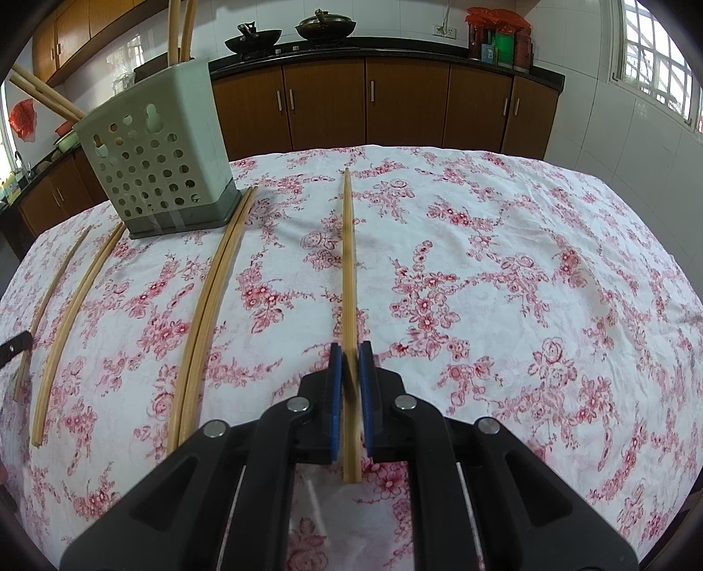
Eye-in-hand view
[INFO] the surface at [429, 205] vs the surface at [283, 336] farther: the surface at [429, 205]
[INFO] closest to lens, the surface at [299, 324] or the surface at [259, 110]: the surface at [299, 324]
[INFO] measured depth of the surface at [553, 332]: 131 mm
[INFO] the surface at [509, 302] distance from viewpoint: 148 mm
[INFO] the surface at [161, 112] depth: 123 mm
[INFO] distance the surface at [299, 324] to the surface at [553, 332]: 154 mm
